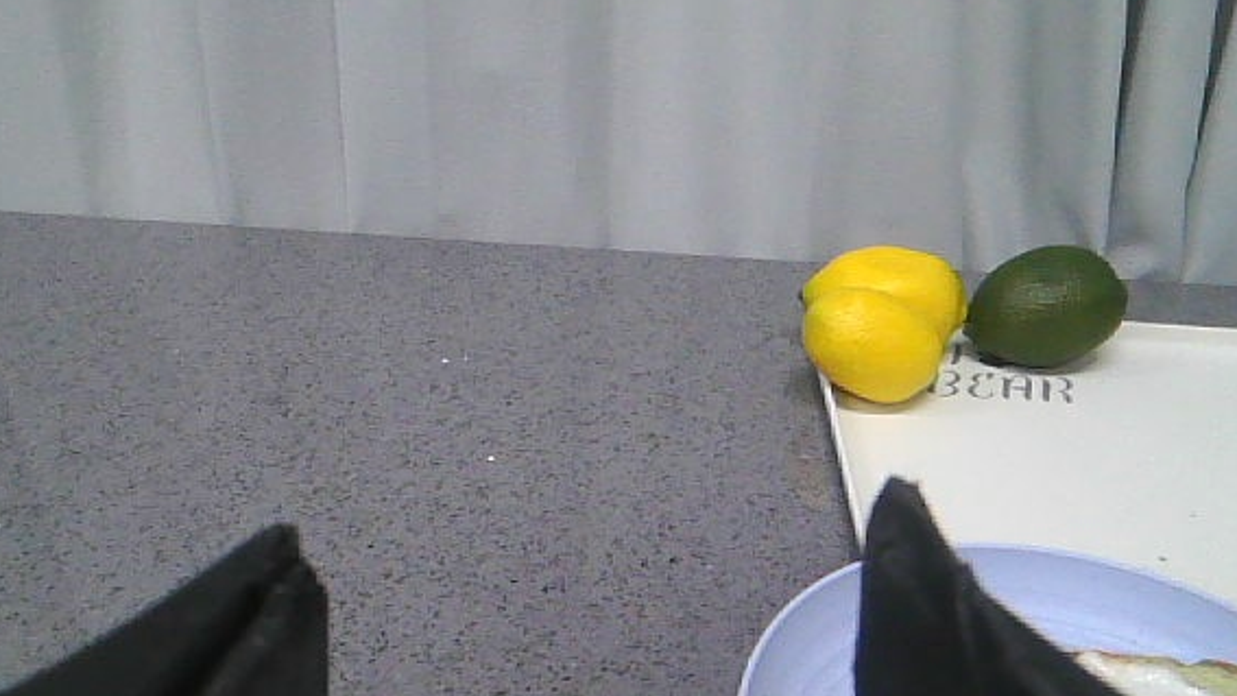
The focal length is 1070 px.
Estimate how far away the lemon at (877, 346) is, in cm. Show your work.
Real size ≈ 7.4 cm
Edges: (803, 317), (937, 370)
Apparent size = √((937 − 803)² + (370 − 317)²) = 144 px
Distance from the camera = focal length × real size ÷ apparent size = 1070 × 7.4 ÷ 144 = 55.0 cm
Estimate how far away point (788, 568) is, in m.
0.455
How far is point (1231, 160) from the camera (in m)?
0.708
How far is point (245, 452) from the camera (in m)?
0.514
